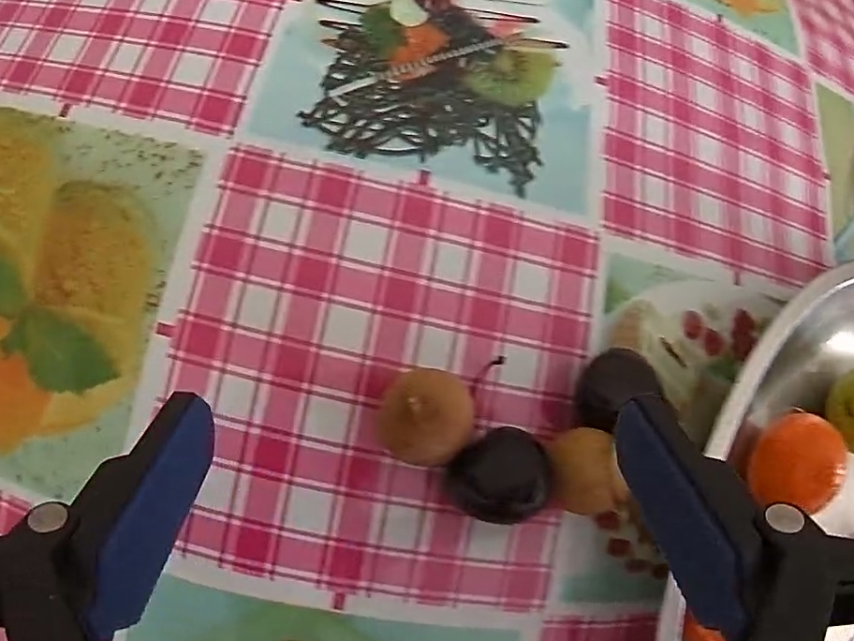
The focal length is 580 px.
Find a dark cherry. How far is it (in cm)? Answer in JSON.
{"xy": [499, 479], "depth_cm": 13.8}
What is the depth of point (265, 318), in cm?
16.0
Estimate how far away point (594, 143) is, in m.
0.198
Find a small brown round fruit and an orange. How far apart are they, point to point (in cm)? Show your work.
Small brown round fruit: at (426, 415), depth ≈ 13.8 cm
Orange: at (796, 462), depth ≈ 14.7 cm
Offset in the image plane ≈ 12.5 cm
Depth offset = 14.7 − 13.8 = 0.9 cm
Straight-line distance = √(offset in the image plane² + depth offset²) = √(12.5² + 0.9²) = 12.5 cm
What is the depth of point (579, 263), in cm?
18.3
